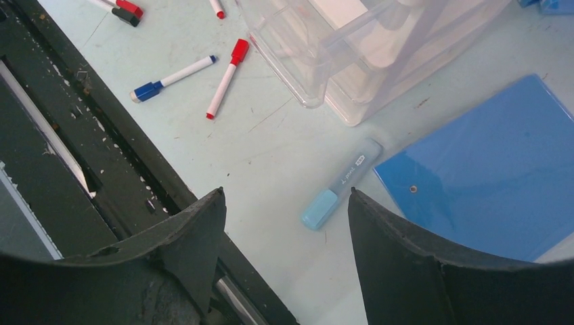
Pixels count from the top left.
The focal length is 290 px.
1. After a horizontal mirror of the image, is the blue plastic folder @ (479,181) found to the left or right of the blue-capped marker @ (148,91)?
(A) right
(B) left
(B) left
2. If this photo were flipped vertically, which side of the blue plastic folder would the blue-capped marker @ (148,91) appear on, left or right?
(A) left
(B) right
(A) left
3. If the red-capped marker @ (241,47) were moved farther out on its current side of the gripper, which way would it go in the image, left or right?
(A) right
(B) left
(B) left
